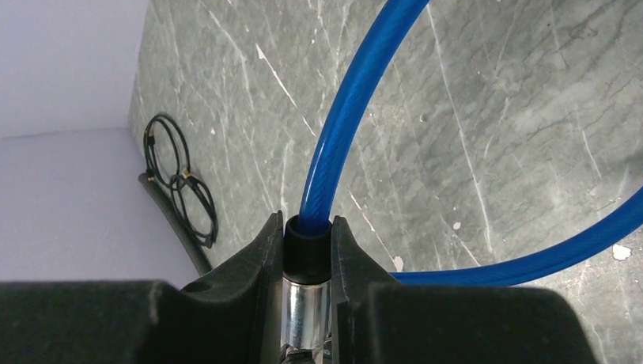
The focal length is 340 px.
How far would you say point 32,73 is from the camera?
1.980 ft

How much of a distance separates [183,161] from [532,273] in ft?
1.994

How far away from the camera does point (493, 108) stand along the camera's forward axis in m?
0.245

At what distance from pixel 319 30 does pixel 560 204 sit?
25.9 cm

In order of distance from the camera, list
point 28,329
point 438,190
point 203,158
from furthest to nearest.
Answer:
point 203,158, point 438,190, point 28,329

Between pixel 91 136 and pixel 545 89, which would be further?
pixel 91 136

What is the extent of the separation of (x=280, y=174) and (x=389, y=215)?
0.168m

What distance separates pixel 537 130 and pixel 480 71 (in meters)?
0.057

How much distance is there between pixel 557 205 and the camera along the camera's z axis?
0.758ft

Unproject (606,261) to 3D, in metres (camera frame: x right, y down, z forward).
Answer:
(0.186, 0.052, 0.220)

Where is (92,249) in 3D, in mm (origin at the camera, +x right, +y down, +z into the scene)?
(-456, 135, 684)

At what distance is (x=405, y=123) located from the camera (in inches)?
11.75

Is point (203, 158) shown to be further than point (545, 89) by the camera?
Yes

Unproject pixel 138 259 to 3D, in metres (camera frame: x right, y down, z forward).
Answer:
(-0.382, 0.161, 0.717)

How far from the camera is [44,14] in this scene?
0.528 meters

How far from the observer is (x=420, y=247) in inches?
12.60

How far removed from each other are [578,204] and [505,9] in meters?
0.138

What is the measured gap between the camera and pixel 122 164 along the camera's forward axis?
0.802 meters

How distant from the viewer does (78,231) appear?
0.687 m

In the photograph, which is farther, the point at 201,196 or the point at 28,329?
the point at 201,196

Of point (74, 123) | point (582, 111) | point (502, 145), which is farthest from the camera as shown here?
point (74, 123)

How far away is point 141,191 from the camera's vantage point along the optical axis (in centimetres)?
79.5

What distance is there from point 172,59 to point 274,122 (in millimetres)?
281
